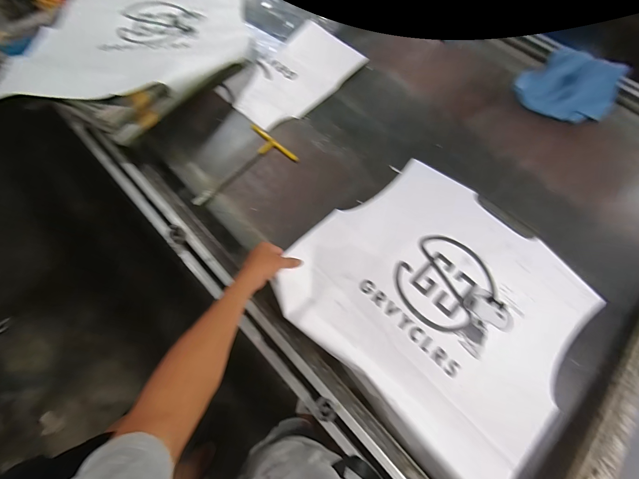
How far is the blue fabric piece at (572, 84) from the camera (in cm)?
89.0
